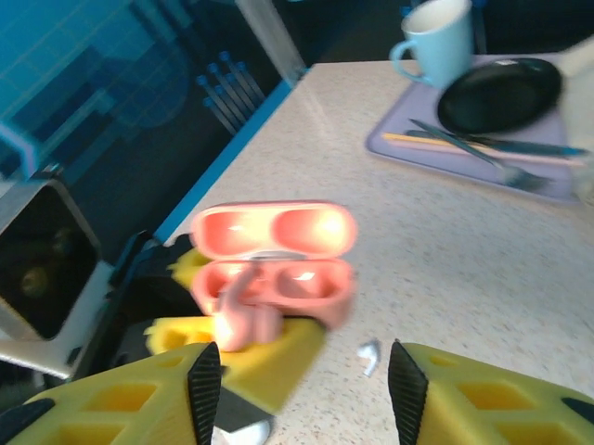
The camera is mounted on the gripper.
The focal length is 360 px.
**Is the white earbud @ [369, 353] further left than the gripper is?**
no

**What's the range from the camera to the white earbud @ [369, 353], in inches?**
14.6

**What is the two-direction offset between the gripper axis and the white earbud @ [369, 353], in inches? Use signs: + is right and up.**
2.8, -8.2

